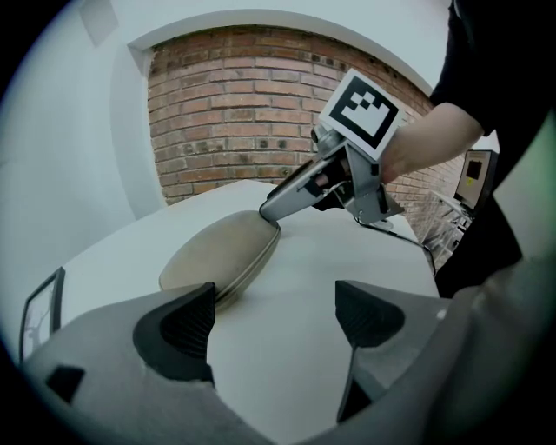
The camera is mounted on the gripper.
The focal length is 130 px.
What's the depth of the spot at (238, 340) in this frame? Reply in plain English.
Relative to the camera, the spot at (238, 340) sits at a depth of 0.091 meters.
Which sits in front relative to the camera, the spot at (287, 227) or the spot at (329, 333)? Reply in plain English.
Between the spot at (287, 227) and the spot at (329, 333), the one that comes first in depth is the spot at (329, 333).
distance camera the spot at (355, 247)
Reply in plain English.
The depth of the spot at (355, 247) is 0.200 meters.
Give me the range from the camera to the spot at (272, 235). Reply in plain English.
Looking through the camera, the spot at (272, 235) is about 0.155 meters away.
